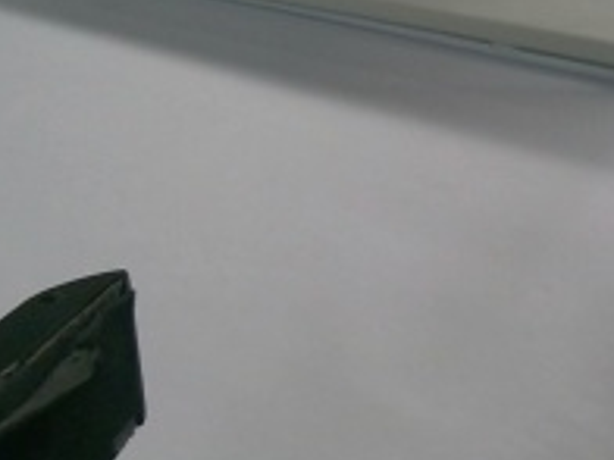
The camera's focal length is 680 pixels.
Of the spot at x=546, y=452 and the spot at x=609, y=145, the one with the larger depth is the spot at x=609, y=145.
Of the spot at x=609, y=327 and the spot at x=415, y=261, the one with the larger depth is the spot at x=415, y=261.
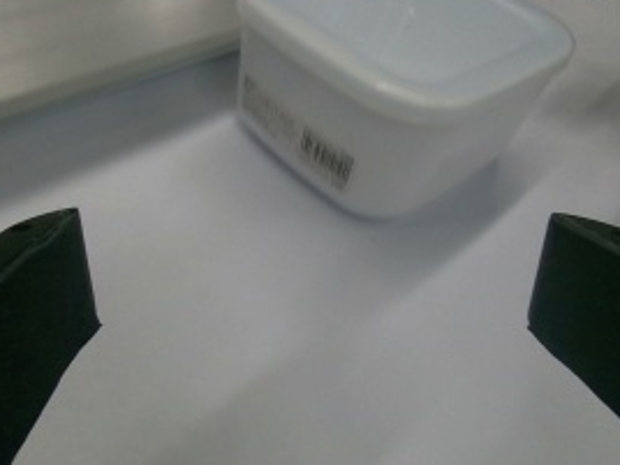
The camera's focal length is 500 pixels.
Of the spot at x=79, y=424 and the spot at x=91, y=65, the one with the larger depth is the spot at x=91, y=65.
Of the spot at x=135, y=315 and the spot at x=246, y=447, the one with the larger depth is the spot at x=135, y=315.
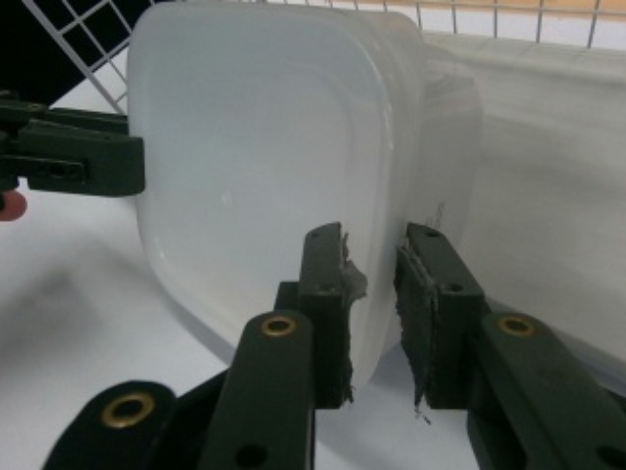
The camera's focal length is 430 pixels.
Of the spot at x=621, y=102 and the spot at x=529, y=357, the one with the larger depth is the spot at x=621, y=102.
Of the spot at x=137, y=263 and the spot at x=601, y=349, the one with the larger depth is the spot at x=137, y=263.
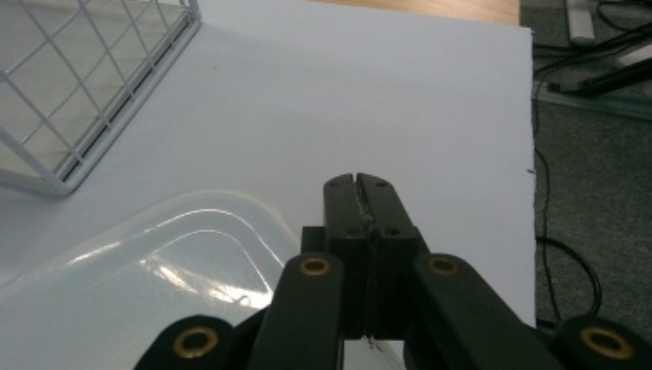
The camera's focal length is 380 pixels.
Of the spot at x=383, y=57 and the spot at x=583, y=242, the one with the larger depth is the spot at x=583, y=242.
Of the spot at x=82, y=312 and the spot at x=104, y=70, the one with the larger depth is the spot at x=104, y=70.
